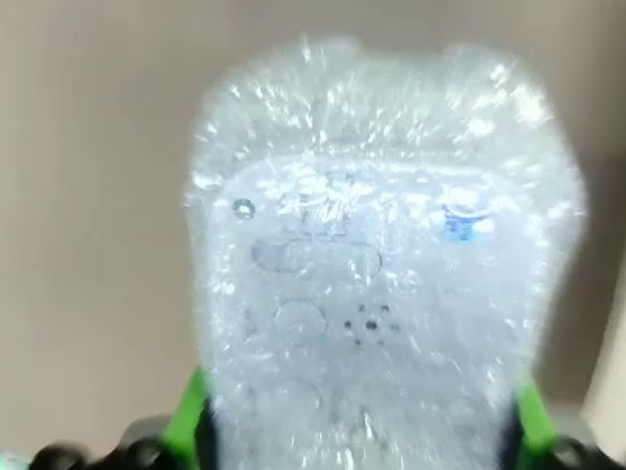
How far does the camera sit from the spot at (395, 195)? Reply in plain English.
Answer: The range from the camera to the spot at (395, 195) is 10.4 cm.
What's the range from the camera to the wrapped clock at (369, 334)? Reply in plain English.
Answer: From the lens, the wrapped clock at (369, 334) is about 11.2 cm away.
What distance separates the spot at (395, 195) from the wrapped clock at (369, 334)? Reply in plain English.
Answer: The straight-line distance between the spot at (395, 195) and the wrapped clock at (369, 334) is 2.9 cm.
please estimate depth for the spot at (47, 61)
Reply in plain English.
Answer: The camera sees the spot at (47, 61) at a depth of 42.6 cm.
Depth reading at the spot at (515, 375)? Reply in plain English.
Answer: The photo places the spot at (515, 375) at a depth of 11.4 cm.
